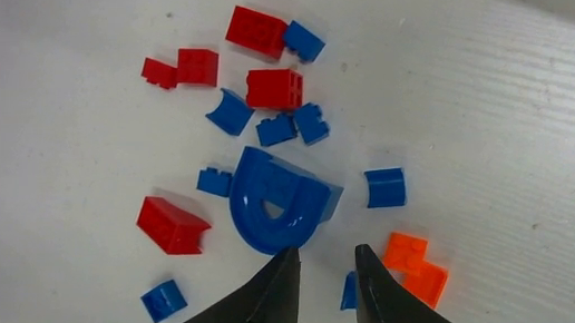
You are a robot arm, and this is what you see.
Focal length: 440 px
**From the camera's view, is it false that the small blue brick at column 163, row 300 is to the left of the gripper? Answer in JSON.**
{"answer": "no"}

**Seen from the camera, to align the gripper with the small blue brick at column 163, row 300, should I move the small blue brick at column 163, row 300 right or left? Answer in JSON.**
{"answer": "right"}

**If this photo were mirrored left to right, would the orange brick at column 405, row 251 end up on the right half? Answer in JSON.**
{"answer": "no"}

